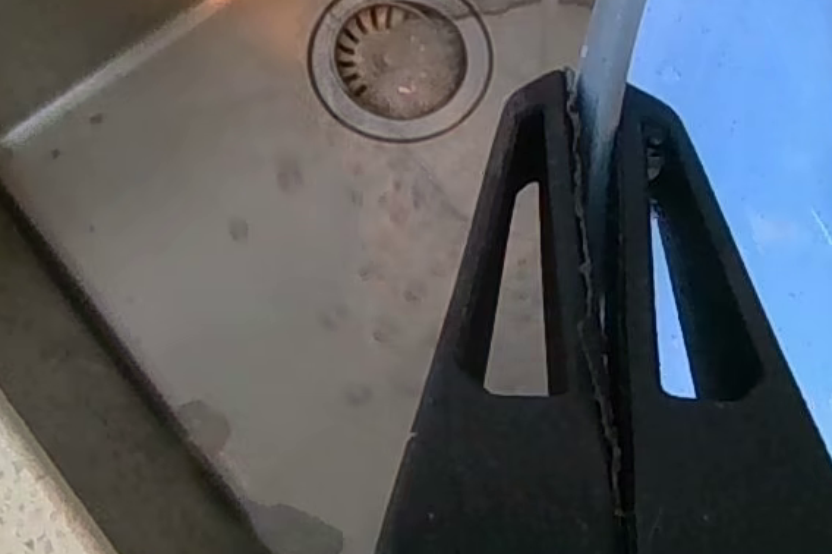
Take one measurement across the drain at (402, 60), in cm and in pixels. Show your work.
True span ≈ 11.5 cm
Edges: (309, 60), (489, 60)
Span in the image = 489 - 309 = 180 px
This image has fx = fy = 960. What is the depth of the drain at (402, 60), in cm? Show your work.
Depth = focal length · true span / span in the image = 960 · 11.5 / 180 = 61.3 cm
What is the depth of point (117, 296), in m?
0.546
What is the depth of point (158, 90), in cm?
59.5
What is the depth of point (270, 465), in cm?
52.0
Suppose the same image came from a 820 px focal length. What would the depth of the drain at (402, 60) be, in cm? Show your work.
Depth = focal length · true span / span in the image = 820 · 11.5 / 180 = 52.4 cm
